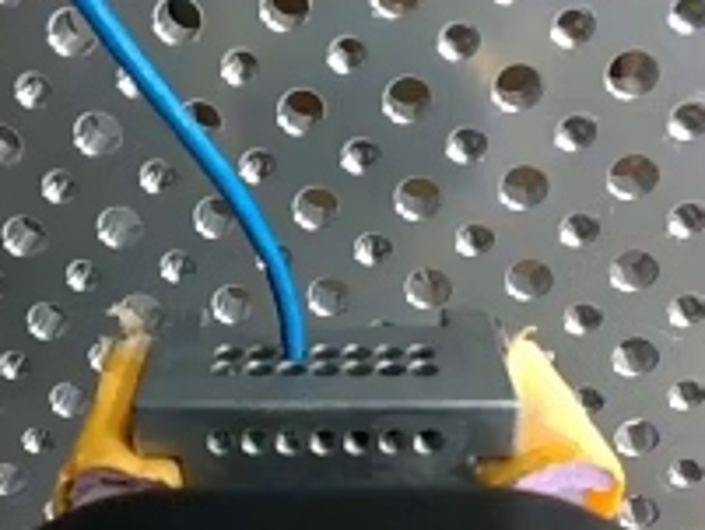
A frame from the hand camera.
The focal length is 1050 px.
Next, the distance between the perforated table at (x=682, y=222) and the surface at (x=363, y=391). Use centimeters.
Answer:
11.6 centimeters
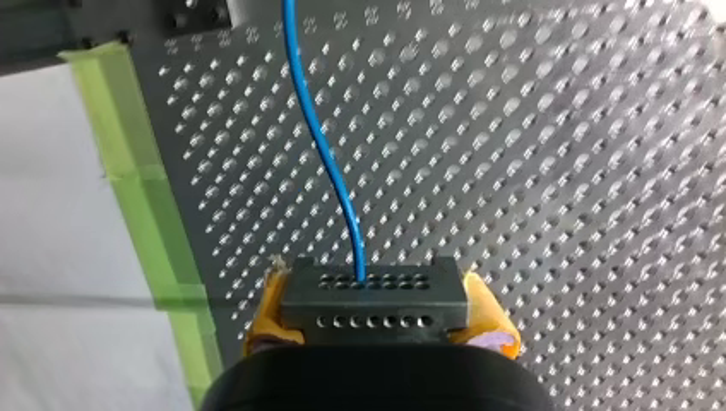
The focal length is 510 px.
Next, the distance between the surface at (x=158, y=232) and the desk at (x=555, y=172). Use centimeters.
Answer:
30.2 centimeters
